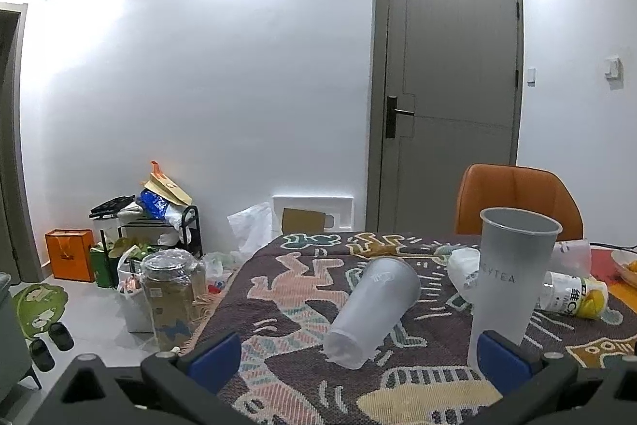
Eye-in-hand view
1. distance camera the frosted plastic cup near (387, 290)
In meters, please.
About 0.435 meters.
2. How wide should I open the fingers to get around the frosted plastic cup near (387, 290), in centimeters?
I'd put it at 6.3 centimeters.
